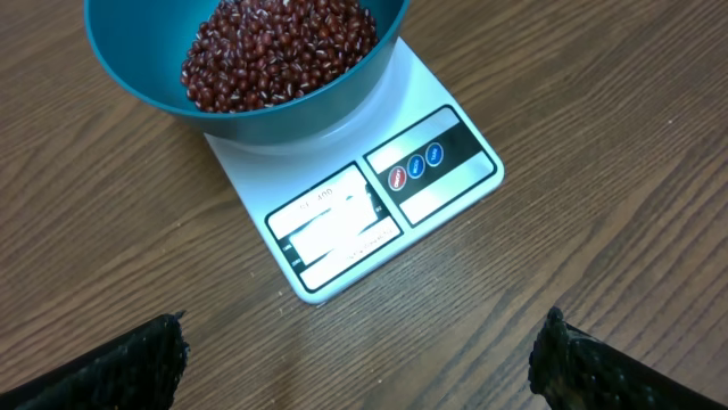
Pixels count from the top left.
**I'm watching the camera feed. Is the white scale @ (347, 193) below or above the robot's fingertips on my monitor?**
In the frame, the white scale @ (347, 193) is above the robot's fingertips.

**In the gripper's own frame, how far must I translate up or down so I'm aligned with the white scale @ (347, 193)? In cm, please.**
You'd move 2.2 centimetres down.

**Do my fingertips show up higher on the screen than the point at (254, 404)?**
Yes.

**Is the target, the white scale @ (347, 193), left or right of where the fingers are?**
Left, as far as I can tell.

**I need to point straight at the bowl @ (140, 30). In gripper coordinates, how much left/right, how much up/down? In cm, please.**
Go 13.0 centimetres to the left and 7.1 centimetres up.

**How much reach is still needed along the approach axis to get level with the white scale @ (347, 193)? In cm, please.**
The white scale @ (347, 193): 14.1 centimetres.

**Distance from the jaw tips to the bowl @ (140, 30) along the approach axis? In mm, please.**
About 163 millimetres along the axis.

